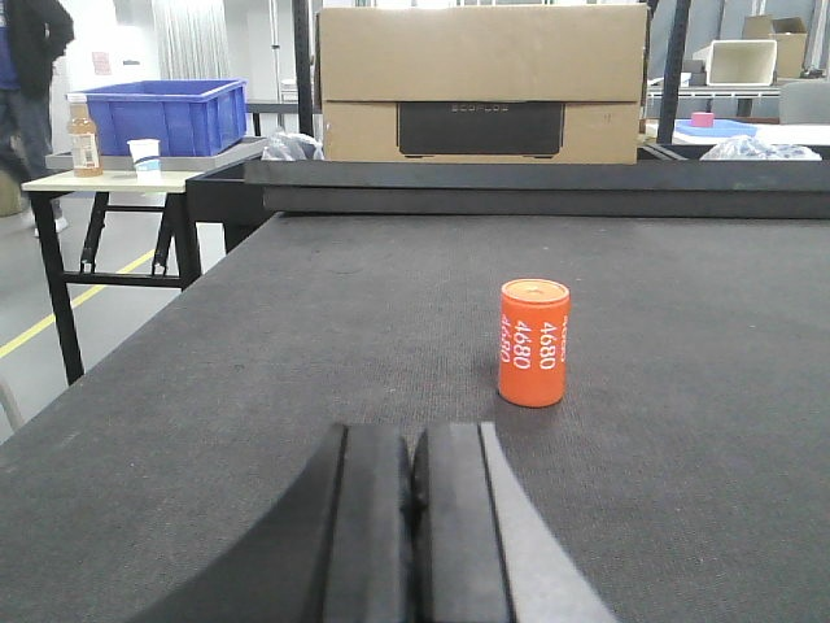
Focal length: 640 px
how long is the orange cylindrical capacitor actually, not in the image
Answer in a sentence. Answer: Judging from the image, the orange cylindrical capacitor is about 0.086 meters long.
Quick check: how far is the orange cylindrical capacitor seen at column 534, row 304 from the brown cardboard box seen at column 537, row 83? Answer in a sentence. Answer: In the real scene, the orange cylindrical capacitor seen at column 534, row 304 and the brown cardboard box seen at column 537, row 83 are separated by 0.582 meters, point to point.
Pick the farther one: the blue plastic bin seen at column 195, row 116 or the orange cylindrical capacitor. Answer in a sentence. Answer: Of the blue plastic bin seen at column 195, row 116 and the orange cylindrical capacitor, the more remote from the camera is the blue plastic bin.
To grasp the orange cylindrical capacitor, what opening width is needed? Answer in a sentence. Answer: In reality, the orange cylindrical capacitor is 0.042 meters wide.
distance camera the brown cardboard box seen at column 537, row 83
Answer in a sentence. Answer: The distance from the camera to the brown cardboard box seen at column 537, row 83 comes out to 0.902 meters.
